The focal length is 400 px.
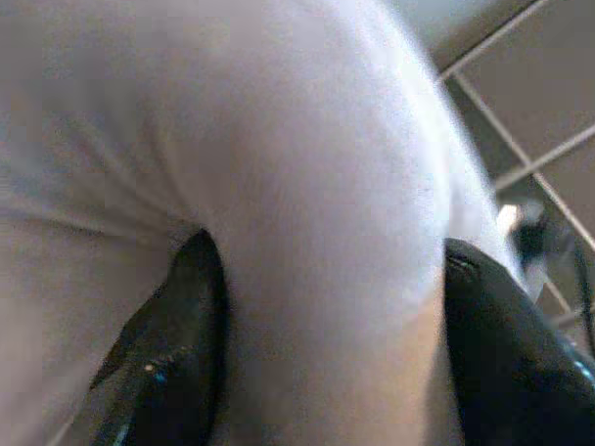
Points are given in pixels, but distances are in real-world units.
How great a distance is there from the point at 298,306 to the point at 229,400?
0.023 metres

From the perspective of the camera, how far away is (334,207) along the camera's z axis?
0.219 ft

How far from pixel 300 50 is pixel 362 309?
1.80 inches

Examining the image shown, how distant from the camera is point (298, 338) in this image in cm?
6.9

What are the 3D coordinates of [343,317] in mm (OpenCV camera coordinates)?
(7, 16, 67)

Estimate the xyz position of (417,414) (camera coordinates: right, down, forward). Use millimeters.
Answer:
(20, 32, 68)

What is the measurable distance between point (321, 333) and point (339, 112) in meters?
0.037

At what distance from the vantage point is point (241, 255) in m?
0.072

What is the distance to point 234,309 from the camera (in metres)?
0.075

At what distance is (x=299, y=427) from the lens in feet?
0.221

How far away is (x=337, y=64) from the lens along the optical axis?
7.1 centimetres

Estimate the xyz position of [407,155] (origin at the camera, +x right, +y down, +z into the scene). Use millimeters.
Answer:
(20, -12, 73)

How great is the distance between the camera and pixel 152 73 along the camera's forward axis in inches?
2.77

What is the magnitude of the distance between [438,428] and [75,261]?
0.085m

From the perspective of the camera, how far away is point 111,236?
92mm

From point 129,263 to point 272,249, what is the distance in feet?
0.140

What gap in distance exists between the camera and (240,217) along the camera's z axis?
0.233ft
